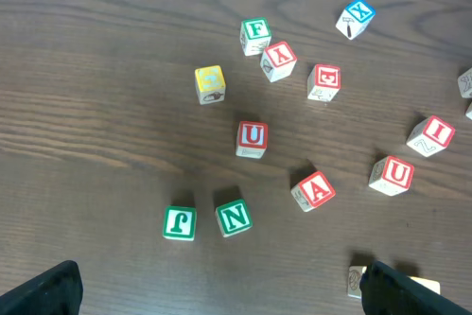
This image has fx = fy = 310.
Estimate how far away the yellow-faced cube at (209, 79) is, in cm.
34.4
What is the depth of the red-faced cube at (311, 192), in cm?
33.6
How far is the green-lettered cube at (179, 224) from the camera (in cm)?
30.0
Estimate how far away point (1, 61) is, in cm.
38.0
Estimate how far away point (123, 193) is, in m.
0.338
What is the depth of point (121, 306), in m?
0.304
